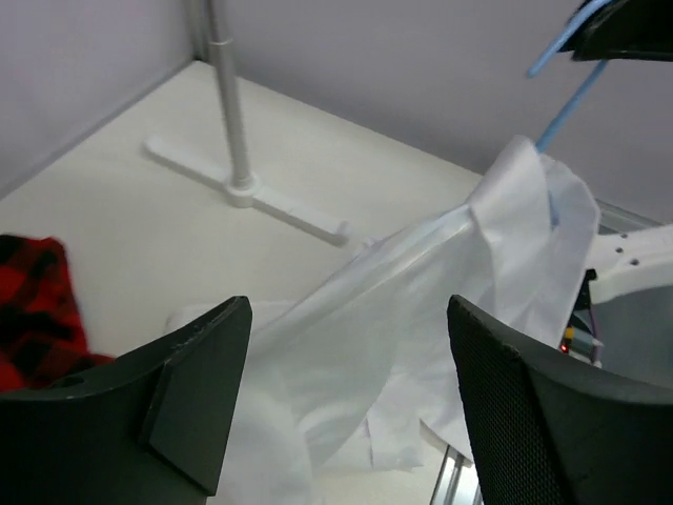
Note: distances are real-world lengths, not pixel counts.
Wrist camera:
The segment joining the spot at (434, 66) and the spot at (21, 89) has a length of 63.2 cm.
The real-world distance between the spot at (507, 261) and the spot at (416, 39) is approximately 54.2 cm.
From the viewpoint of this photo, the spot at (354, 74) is 76.0 cm away.
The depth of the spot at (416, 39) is 66.4 cm.
